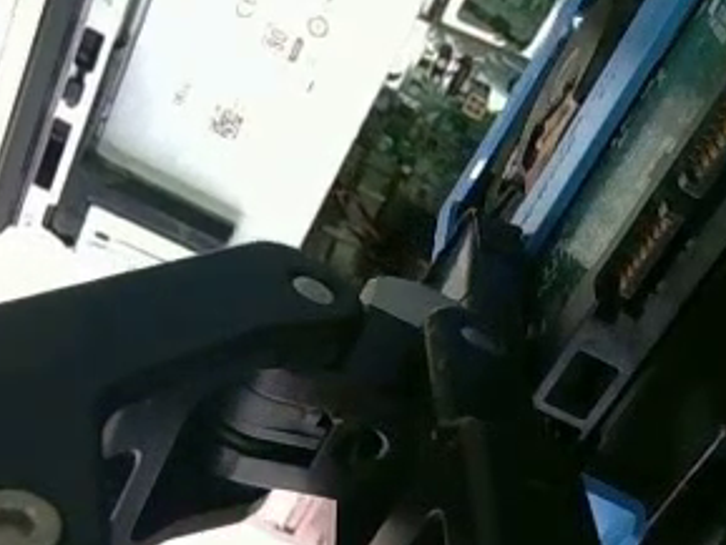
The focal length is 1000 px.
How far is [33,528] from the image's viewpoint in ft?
0.232

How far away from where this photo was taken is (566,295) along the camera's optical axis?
0.130 metres

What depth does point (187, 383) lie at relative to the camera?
9.4cm

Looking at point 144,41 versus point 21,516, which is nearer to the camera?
point 21,516

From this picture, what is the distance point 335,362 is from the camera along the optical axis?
0.112m

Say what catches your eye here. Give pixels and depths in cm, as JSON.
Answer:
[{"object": "disk", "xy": [719, 79], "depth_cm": 11.5}]

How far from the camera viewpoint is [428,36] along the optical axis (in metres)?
0.466

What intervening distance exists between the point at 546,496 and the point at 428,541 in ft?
0.039

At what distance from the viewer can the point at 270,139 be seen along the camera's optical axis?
353mm

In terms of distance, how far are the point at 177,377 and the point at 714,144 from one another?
64 millimetres

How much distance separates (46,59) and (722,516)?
0.924ft

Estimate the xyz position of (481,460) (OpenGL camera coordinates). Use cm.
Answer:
(1.1, -1.7, -8.9)

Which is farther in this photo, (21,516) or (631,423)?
(631,423)

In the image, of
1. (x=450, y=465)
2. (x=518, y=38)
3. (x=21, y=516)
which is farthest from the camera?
(x=518, y=38)

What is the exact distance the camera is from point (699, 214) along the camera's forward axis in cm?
11.3

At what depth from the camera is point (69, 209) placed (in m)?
0.363

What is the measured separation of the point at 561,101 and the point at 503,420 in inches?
3.76

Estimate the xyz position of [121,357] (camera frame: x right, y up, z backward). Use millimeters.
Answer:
(-21, -8, -90)
